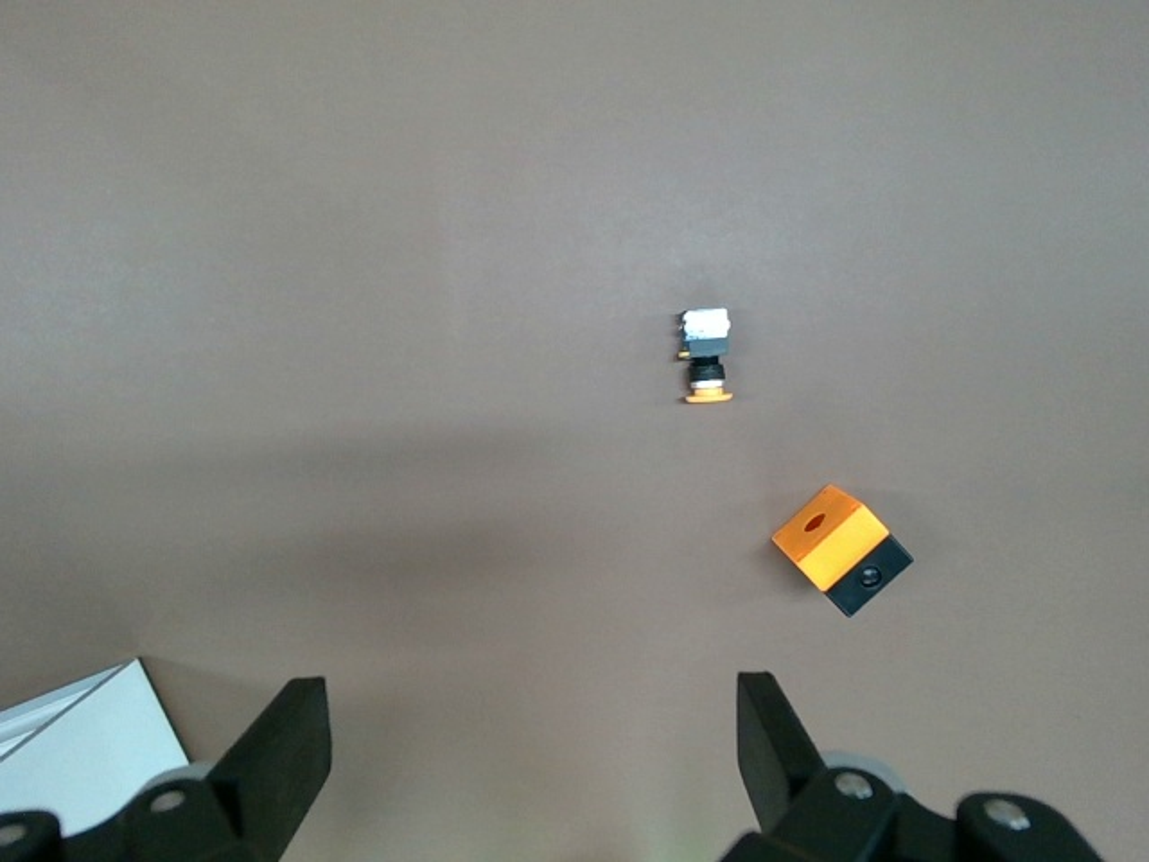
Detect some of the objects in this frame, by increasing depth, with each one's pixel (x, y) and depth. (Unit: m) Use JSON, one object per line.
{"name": "orange and black block", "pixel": [841, 546], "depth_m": 0.543}
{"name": "small toy figure", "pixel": [704, 333], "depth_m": 0.564}

